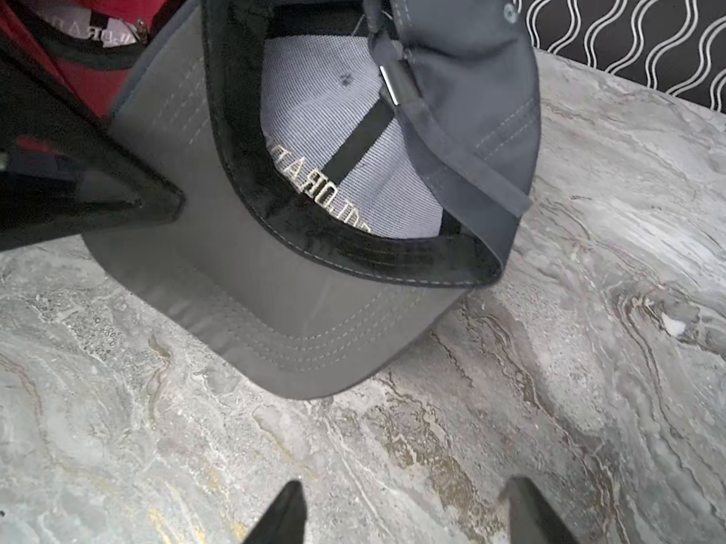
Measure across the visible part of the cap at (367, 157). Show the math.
Actual size ~ 21.1 cm
Edge pixels: (117, 101), (527, 193)
Apparent size = sqrt((527 - 117)**2 + (193 - 101)**2) = 420 px
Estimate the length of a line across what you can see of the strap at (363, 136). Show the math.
Actual size ~ 5.7 cm
Edge pixels: (330, 179), (389, 104)
Apparent size = sqrt((389 - 330)**2 + (179 - 104)**2) = 95 px
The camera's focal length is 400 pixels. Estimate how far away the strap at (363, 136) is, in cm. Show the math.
Distance from the camera = focal length * actual size / apparent size = 400 * 5.7 / 95 = 24.0 cm
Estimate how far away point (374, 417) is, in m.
0.32
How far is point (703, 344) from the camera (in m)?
0.36
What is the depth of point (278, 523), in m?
0.08
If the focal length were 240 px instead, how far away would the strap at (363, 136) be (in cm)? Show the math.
Distance from the camera = focal length * actual size / apparent size = 240 * 5.7 / 95 = 14.4 cm
